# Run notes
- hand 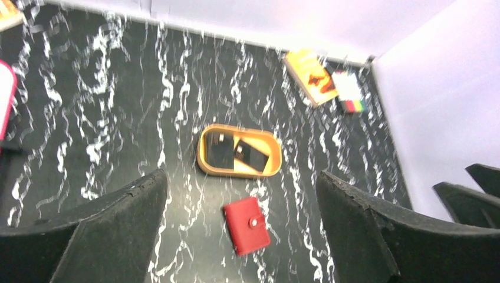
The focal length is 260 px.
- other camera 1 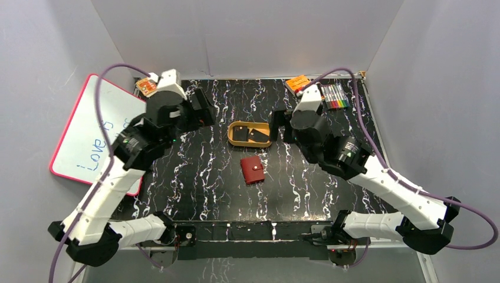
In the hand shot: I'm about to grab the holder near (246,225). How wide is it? 78 millimeters
